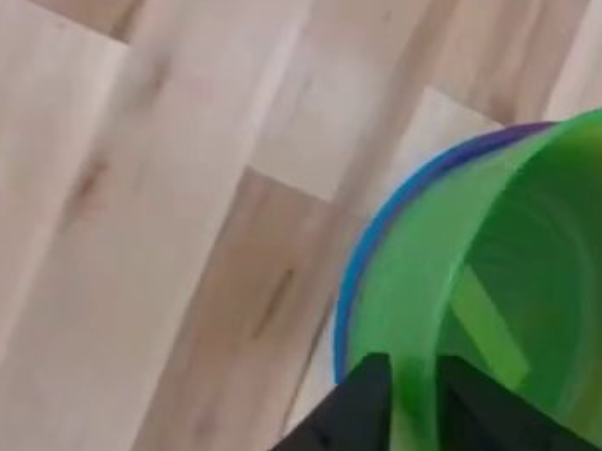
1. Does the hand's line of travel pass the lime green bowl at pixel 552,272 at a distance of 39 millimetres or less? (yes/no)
No
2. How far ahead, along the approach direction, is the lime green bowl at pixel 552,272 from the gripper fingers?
About 82 millimetres
